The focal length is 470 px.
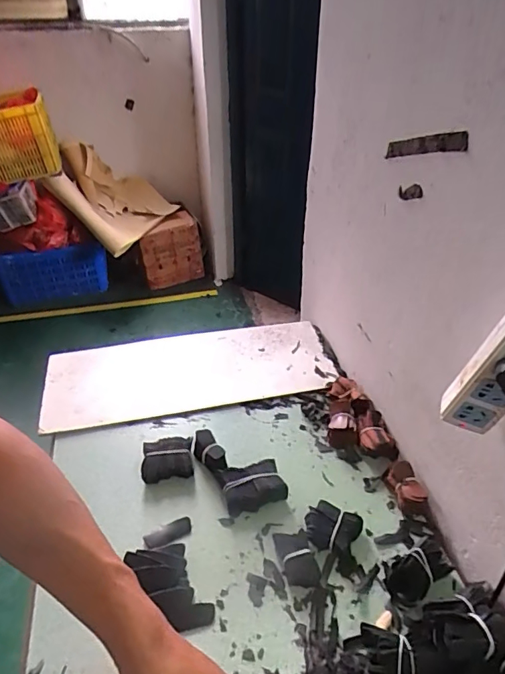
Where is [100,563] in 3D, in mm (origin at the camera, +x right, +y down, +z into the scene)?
(-112, 168, 349)

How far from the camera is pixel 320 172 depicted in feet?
2.977

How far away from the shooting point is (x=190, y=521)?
2.197 ft

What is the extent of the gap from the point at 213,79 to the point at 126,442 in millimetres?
2198

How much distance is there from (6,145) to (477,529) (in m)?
2.616

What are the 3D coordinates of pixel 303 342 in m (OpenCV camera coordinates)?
(0.110, 0.012, 1.010)

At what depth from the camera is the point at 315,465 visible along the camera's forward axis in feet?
2.474

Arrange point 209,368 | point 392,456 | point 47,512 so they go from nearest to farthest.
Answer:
point 47,512
point 392,456
point 209,368

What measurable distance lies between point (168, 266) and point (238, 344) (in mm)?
1835

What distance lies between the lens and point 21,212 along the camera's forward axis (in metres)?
2.441

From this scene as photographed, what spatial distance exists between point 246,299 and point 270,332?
1629mm

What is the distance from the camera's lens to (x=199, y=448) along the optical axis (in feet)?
2.445

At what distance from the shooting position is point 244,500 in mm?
686

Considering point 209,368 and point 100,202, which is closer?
point 209,368

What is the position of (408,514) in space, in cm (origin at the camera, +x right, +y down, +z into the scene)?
(22.6, 25.9, 68.5)

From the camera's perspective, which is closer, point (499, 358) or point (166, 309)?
point (499, 358)

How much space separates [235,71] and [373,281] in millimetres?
1892

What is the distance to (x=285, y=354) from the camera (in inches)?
38.68

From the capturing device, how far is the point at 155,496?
70.6 centimetres

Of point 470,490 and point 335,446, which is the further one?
point 335,446

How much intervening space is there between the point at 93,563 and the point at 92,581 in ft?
0.042

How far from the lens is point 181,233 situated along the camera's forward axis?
2.648 meters

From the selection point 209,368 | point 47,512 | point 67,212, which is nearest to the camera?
point 47,512
